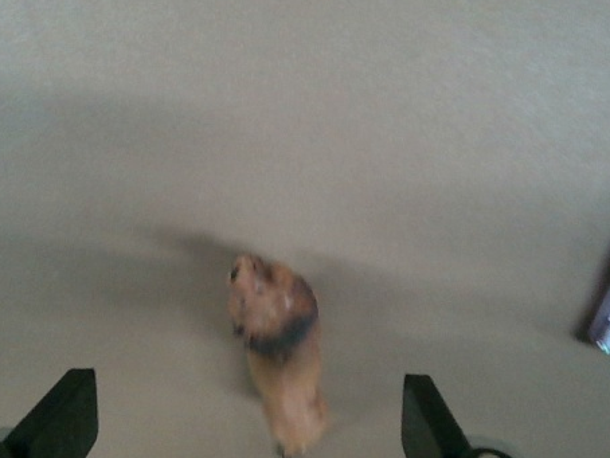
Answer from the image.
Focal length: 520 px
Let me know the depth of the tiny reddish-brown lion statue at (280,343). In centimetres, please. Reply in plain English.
In this image, the depth of the tiny reddish-brown lion statue at (280,343) is roughly 18.8 centimeters.
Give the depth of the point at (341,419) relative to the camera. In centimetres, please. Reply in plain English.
The distance from the camera to the point at (341,419) is 27.3 centimeters.
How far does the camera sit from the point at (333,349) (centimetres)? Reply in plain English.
From the viewpoint of this photo, the point at (333,349) is 26.3 centimeters away.
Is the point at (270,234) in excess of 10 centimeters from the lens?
yes
